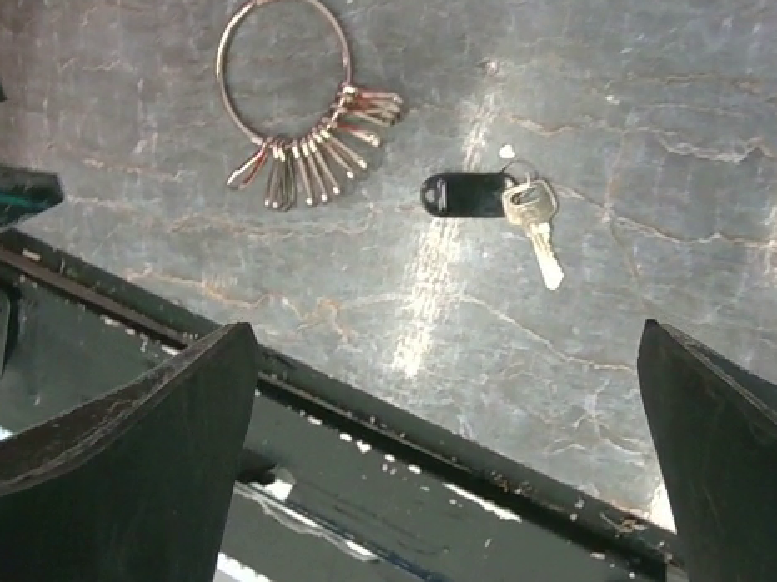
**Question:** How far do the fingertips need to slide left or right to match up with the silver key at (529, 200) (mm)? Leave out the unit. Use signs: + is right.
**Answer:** +39

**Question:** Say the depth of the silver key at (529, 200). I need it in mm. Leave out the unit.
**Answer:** 347

